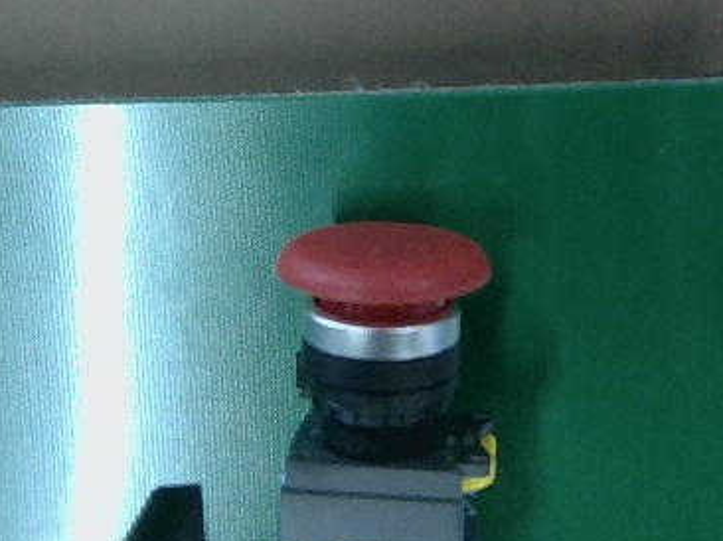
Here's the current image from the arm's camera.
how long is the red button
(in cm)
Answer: I make the red button about 4.1cm.
